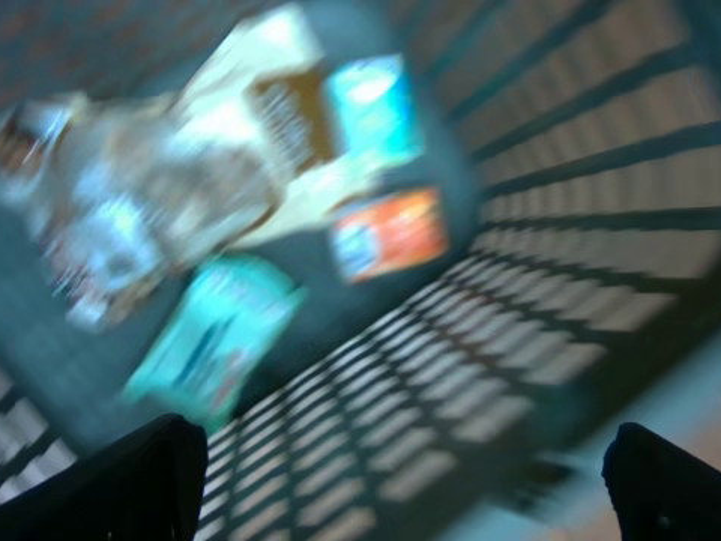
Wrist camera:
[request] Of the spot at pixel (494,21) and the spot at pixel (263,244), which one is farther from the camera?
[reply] The spot at pixel (263,244).
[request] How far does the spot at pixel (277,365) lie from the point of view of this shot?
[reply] 0.370 m.
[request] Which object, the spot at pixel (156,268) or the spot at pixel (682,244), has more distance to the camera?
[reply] The spot at pixel (156,268).
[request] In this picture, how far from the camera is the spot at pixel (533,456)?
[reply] 0.159 m.
